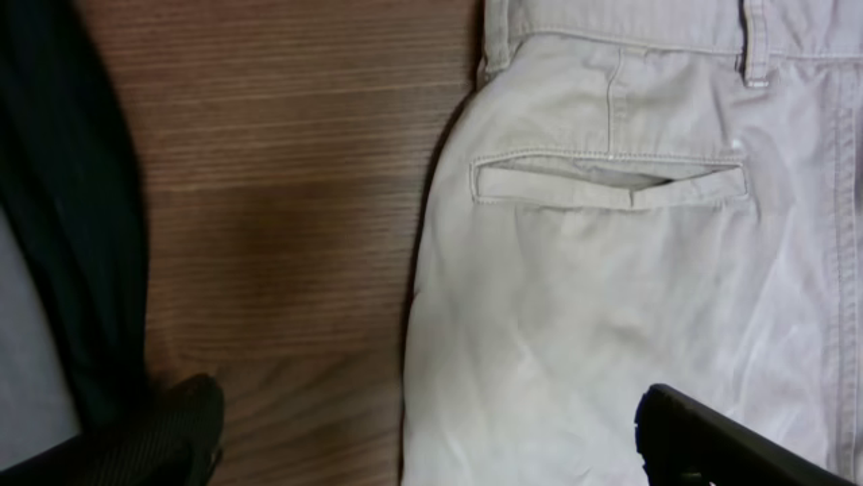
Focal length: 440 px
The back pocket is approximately 2.6 centimetres in width.
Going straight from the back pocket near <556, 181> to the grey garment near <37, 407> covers 25.8 centimetres.
